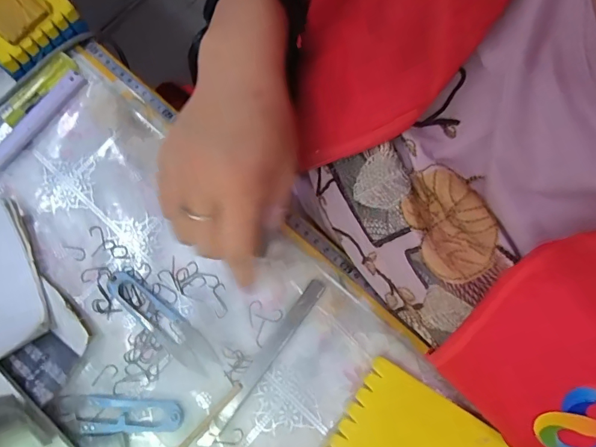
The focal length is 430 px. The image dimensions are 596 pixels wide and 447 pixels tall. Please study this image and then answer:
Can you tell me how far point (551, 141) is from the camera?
192mm

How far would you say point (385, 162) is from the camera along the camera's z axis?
24.7cm

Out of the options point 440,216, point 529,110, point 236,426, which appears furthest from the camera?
point 236,426

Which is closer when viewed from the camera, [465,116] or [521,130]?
[521,130]

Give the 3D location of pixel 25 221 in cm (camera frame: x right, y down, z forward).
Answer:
(-22.1, -0.1, 33.8)

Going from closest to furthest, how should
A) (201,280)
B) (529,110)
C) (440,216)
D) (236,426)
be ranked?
(529,110) < (440,216) < (236,426) < (201,280)

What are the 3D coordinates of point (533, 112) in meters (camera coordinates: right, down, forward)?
(0.104, -0.049, 0.193)

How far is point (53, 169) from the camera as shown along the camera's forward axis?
351 millimetres

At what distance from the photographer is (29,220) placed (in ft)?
1.112

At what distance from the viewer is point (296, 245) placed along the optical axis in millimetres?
329

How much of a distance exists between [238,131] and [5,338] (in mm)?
230

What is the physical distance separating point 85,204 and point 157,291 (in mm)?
96

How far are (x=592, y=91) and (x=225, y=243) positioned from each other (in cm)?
18.6

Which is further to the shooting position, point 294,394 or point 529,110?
point 294,394

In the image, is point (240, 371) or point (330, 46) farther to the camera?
point (240, 371)

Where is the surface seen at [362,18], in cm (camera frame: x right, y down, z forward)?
(3.5, -11.3, 23.8)

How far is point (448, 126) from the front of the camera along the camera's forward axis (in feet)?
0.759

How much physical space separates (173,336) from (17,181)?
18.7cm

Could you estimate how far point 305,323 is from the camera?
0.312m

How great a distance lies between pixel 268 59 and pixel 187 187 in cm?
9.0

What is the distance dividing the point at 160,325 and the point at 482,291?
0.715 feet

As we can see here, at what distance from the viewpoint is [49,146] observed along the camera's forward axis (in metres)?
0.355

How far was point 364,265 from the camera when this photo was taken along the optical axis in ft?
1.009
